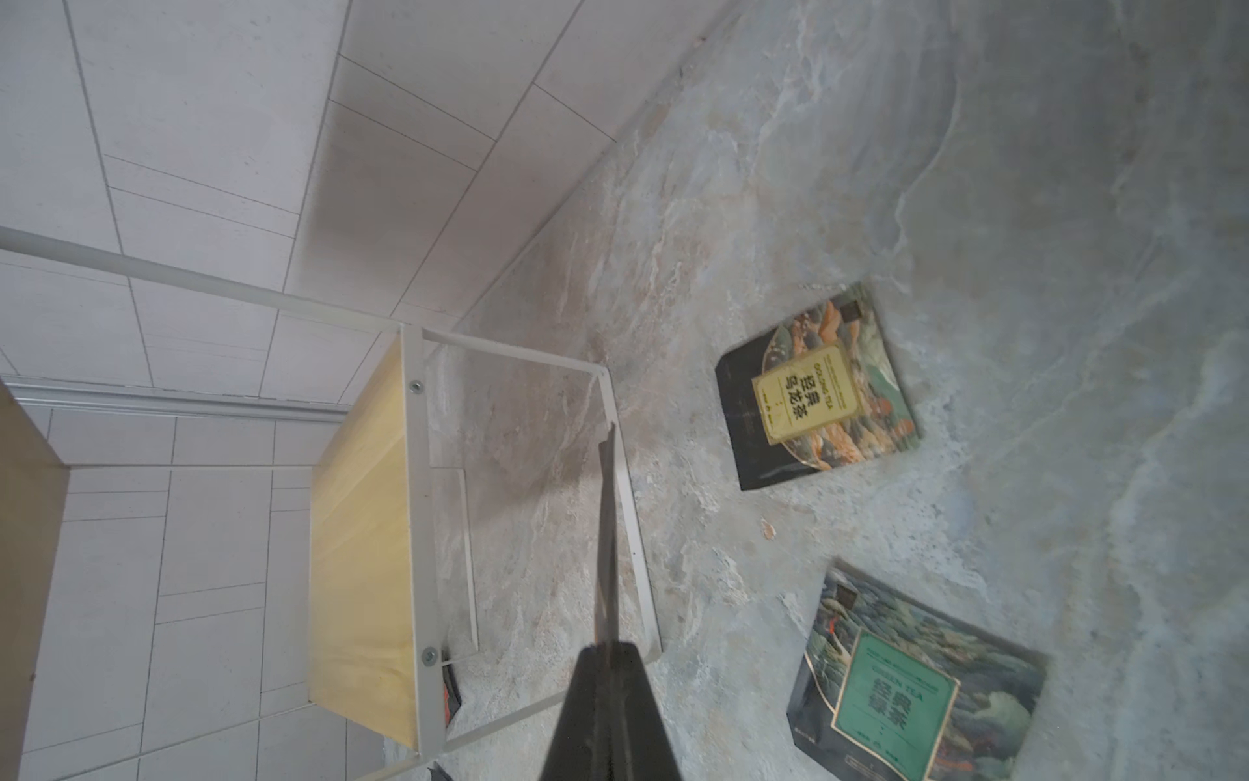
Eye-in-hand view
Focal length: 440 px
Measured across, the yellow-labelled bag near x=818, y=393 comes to 9.1 centimeters.
